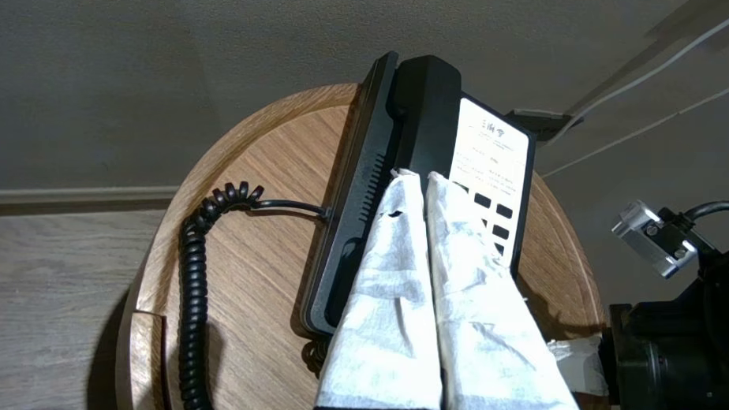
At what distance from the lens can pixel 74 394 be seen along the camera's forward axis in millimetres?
800

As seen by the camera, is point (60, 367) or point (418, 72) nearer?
point (418, 72)

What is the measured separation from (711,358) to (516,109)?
0.549m

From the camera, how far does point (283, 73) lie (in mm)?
540

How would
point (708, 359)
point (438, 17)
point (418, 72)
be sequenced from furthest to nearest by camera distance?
1. point (438, 17)
2. point (418, 72)
3. point (708, 359)

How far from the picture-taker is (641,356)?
28.4 cm

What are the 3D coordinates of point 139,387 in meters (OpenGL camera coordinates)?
(-0.130, -0.106, -0.298)

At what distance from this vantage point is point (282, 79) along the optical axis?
1.809ft

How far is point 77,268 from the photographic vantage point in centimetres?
84.3

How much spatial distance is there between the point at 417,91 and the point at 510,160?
4.31 inches

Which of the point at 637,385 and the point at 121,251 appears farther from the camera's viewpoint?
the point at 121,251

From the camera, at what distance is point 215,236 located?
1.153ft

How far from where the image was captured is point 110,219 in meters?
0.885

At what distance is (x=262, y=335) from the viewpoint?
346 mm

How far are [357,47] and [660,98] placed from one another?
588 mm

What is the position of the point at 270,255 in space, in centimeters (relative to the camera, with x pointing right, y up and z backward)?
(-6.6, -3.6, -36.5)

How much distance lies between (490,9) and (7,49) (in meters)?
0.422

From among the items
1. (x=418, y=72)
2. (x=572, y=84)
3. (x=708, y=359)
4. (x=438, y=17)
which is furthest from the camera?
(x=572, y=84)

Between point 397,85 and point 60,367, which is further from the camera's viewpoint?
point 60,367

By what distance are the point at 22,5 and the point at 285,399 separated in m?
0.332

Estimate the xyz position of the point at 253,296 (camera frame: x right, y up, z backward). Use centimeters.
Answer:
(-7.5, -6.2, -35.1)

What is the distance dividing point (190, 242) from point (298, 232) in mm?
80

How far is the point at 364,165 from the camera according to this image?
1.155 ft
